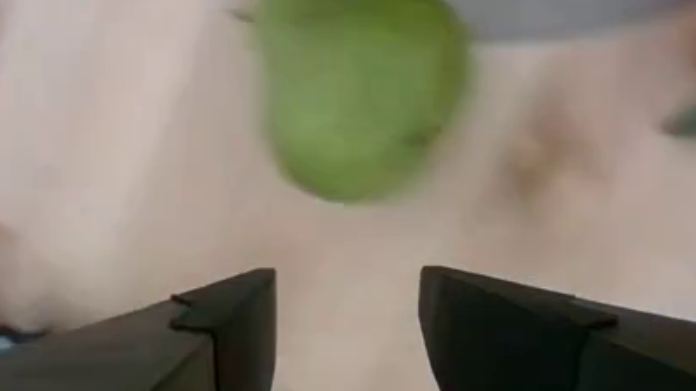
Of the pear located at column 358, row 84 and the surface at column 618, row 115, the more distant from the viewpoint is the surface at column 618, row 115.
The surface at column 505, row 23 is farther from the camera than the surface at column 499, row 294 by 0.147 m.
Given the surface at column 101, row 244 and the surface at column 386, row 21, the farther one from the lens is the surface at column 101, row 244.
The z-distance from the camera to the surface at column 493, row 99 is 0.246 m.
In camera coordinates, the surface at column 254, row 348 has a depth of 0.089 m.
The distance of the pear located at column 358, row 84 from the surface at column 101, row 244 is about 0.161 m.
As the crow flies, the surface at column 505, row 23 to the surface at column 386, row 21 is 0.074 m.
